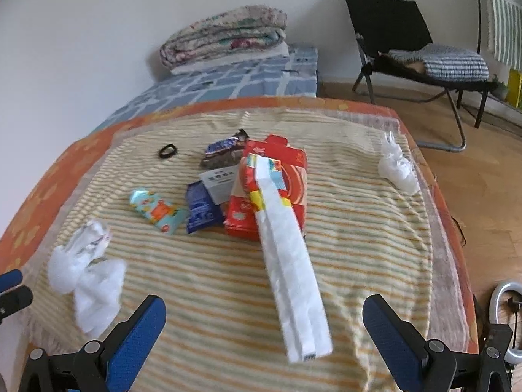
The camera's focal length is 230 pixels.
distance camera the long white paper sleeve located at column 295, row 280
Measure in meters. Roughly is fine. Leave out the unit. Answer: 0.18
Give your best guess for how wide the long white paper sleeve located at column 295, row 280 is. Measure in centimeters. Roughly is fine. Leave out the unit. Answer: 4
